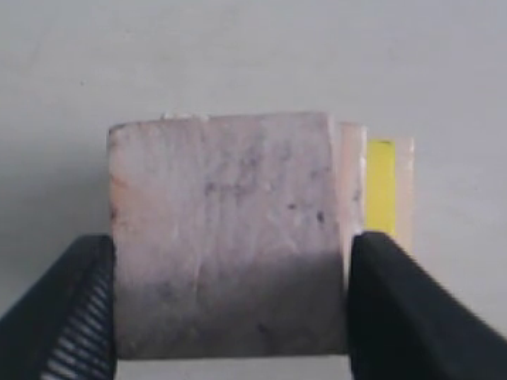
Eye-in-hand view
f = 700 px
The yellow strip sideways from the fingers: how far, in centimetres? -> Right: 4.8 cm.
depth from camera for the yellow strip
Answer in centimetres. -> 21.1 cm.
